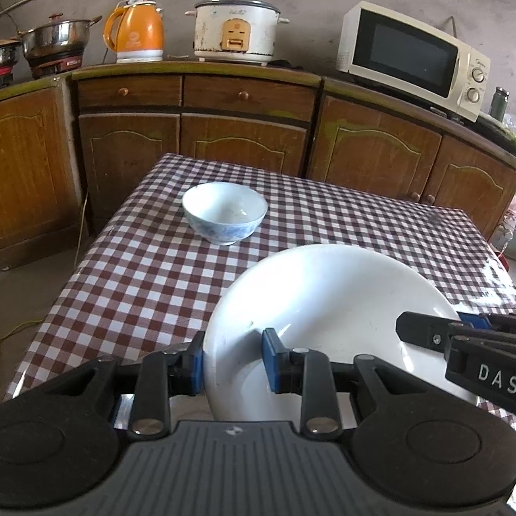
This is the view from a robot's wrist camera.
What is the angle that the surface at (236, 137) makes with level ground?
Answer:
around 88 degrees
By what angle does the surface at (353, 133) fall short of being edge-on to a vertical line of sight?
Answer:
around 1 degree
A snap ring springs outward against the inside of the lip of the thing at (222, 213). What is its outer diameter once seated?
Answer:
around 0.120 metres
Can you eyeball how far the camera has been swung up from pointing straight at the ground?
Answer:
around 50 degrees
